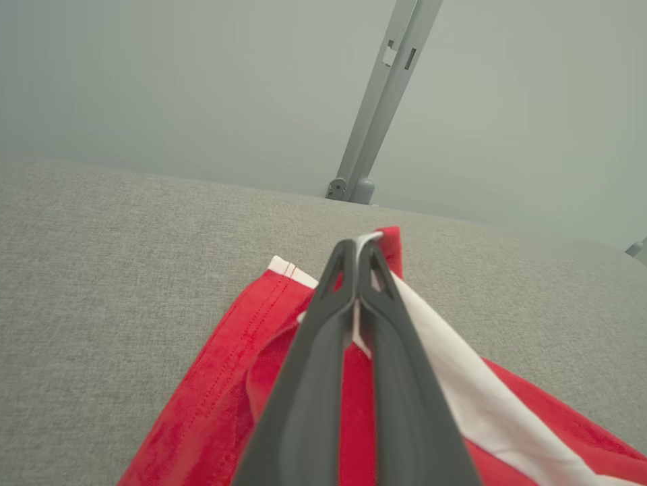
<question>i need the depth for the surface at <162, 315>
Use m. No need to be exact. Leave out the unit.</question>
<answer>0.18</answer>
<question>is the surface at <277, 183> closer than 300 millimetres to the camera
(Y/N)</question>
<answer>N.</answer>
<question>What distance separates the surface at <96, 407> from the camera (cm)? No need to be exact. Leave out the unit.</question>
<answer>14</answer>
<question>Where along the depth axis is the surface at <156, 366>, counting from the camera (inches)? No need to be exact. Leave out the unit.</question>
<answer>6</answer>
